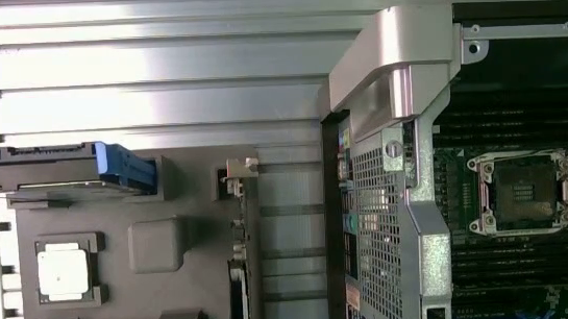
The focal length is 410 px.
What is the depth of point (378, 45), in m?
0.217
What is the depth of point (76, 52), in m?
0.369
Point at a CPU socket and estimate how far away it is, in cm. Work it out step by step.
Location: (524, 183)
Edges: (520, 151), (523, 234)
Apparent span = √((523 - 520)² + (234 - 151)²) = 83 px
Physical span ≈ 7.5 cm
Distance = focal length × physical span / apparent span = 410 × 7.5 / 83 = 37.0 cm
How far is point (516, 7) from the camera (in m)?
0.210
